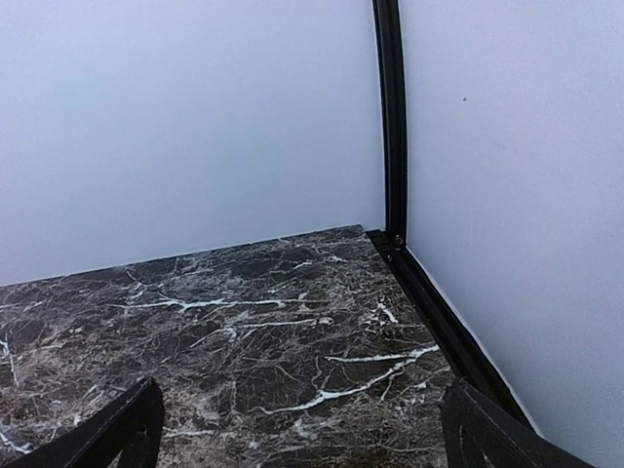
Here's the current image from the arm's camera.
the point at x=501, y=242 vs the point at x=97, y=35 nearer: The point at x=501, y=242.
the point at x=237, y=180 vs the point at x=224, y=430 nearer: The point at x=224, y=430.
the point at x=183, y=101 vs the point at x=114, y=371 nearer: The point at x=114, y=371.
